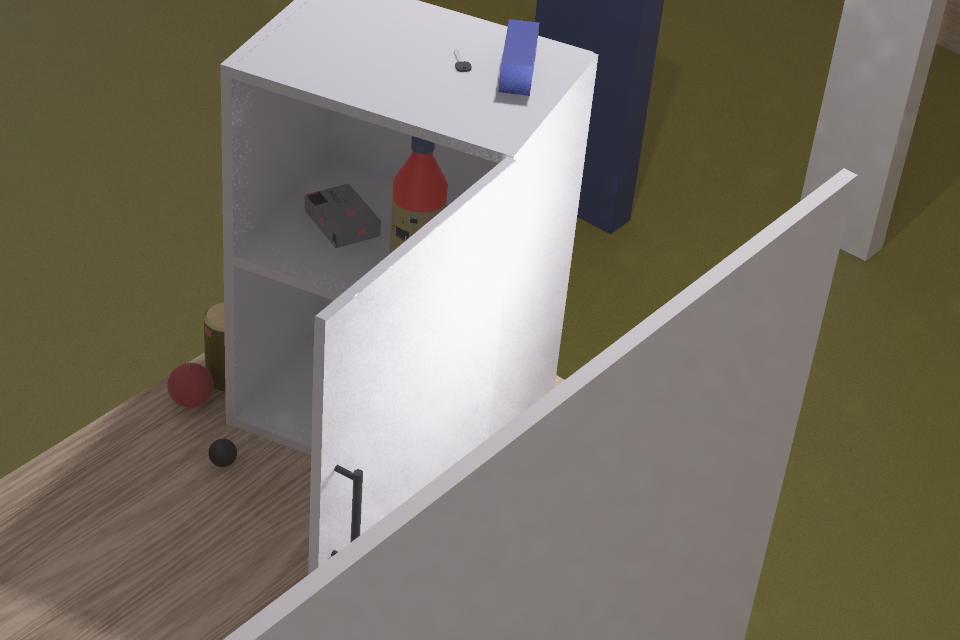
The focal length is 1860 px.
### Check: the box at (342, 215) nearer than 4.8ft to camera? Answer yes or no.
No

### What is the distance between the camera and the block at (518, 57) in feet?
7.5ft

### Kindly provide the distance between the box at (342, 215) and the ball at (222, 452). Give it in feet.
1.2ft

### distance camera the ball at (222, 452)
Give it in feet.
8.4ft

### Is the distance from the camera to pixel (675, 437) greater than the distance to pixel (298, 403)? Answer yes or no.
No

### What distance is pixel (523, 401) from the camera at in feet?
8.5ft

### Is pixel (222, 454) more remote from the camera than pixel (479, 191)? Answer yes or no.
Yes

